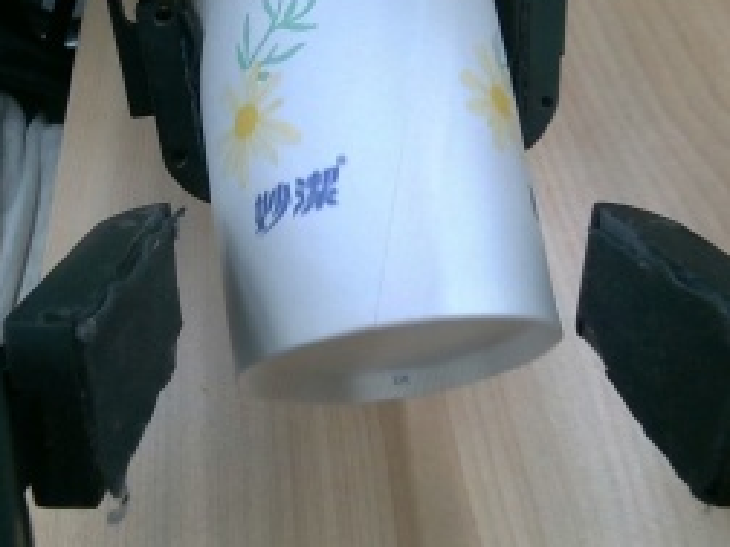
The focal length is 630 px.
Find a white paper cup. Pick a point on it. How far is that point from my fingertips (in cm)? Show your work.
Where the fingertips would meet: pixel (378, 247), depth ~ 11.2 cm
White paper cup: pixel (386, 285), depth ~ 8.7 cm
Forward = object depth - fingertip depth = 8.7 - 11.2 = -2.5 cm
Right of the fingertips ~ -0.1 cm
Down from the fingertips ~ 0.4 cm
Distance = sqrt(forward**2 + right**2 + down**2) = sqrt((-2.5)**2 + (-0.1)**2 + 0.4**2) = 2.5 cm
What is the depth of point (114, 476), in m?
0.073
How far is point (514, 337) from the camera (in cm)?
8.8
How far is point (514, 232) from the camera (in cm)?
9.5
